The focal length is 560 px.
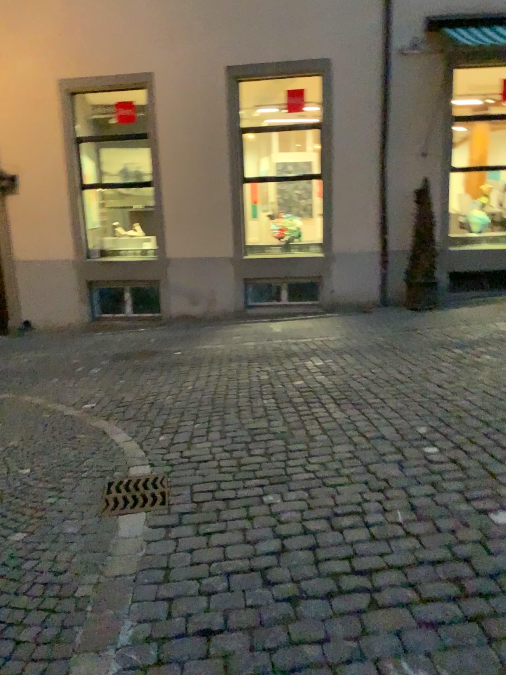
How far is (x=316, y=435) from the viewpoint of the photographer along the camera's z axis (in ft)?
13.7

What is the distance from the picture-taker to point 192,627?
2.12m

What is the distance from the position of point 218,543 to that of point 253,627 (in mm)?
640

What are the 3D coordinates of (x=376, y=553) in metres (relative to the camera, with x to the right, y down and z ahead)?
(0.56, 1.00, 2.50)

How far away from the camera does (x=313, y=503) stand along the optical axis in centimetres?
305

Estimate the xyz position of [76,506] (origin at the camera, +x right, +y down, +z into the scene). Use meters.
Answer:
(-1.00, 1.00, 3.18)

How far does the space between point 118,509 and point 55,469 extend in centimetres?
85

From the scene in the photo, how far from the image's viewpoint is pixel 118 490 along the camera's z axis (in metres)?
3.37

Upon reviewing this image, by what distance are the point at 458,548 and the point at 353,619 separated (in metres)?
0.69

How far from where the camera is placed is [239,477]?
349 centimetres

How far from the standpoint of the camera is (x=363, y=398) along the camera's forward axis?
4.92 m

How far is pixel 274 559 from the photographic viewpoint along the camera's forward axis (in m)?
2.53

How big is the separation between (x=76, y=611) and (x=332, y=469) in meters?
1.77

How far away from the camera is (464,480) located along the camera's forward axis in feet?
10.4

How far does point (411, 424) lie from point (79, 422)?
2.74 meters

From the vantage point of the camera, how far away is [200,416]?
481cm

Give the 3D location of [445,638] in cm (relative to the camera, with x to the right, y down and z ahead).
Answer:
(68, 108, 196)
